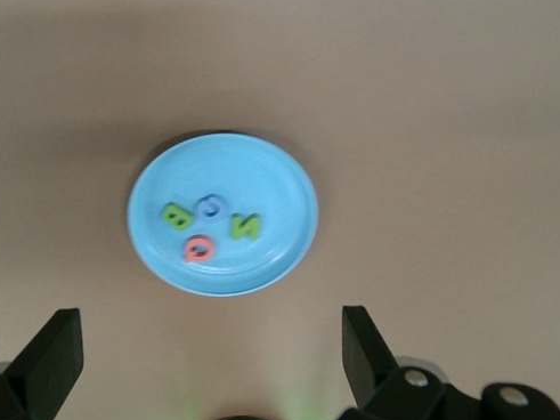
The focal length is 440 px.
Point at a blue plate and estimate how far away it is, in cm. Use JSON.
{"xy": [221, 209], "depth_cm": 47.9}
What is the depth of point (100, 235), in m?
0.494
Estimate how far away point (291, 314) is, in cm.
54.9
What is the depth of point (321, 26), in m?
0.419
